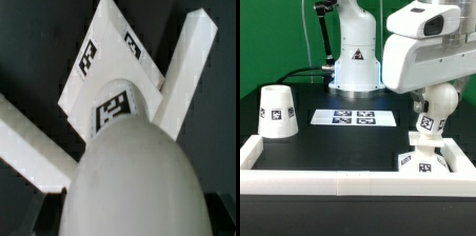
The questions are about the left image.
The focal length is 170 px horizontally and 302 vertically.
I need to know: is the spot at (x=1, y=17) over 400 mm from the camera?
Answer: no
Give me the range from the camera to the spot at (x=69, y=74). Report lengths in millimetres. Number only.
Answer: 190
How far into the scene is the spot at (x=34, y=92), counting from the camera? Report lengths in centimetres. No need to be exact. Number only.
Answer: 19
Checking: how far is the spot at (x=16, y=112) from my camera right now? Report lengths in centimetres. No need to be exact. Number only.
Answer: 18
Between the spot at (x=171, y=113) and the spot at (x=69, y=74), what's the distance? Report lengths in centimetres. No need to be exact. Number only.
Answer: 11
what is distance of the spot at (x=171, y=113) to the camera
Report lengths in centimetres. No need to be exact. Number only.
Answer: 18
